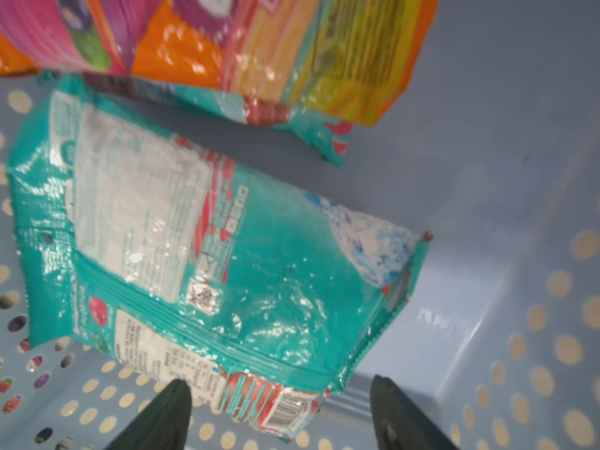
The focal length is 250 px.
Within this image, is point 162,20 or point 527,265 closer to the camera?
point 162,20

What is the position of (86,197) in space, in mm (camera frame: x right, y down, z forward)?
(-80, -9, 90)

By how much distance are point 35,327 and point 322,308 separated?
147mm

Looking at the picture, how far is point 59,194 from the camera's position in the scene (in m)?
0.09

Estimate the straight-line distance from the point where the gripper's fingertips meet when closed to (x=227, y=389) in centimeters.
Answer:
3.0

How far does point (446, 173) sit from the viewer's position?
108 millimetres

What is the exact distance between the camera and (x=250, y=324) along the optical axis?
9.3 cm

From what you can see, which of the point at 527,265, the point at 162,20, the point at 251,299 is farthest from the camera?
the point at 527,265

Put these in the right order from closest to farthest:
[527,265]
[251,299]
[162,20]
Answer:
[162,20] → [251,299] → [527,265]

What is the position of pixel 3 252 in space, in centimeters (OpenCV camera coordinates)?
(-14.1, 1.2, 10.9)

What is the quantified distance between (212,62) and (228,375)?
0.10 m

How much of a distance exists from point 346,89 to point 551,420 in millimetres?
125

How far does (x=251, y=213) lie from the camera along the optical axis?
8.5 cm

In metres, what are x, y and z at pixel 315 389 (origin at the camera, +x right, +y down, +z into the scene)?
(0.006, 0.062, 0.099)

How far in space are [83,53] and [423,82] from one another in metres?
0.12

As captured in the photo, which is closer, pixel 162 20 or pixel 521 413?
pixel 162 20

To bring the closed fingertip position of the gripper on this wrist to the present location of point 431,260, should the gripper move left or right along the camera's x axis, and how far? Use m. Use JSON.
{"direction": "right", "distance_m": 0.067}

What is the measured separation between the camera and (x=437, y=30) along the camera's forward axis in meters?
0.09

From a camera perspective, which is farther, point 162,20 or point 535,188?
point 535,188

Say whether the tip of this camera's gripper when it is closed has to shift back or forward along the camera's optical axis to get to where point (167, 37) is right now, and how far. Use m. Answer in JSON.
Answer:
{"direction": "back", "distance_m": 0.022}

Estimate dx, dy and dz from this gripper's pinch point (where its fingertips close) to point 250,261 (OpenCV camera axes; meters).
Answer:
(-0.011, -0.044, -0.005)

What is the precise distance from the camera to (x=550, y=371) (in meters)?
0.10

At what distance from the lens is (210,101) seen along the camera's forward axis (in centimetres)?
9.3

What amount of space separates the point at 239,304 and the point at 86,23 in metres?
0.09

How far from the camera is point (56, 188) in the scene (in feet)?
0.30

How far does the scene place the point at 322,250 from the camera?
0.288 feet

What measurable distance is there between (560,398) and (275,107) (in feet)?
0.44
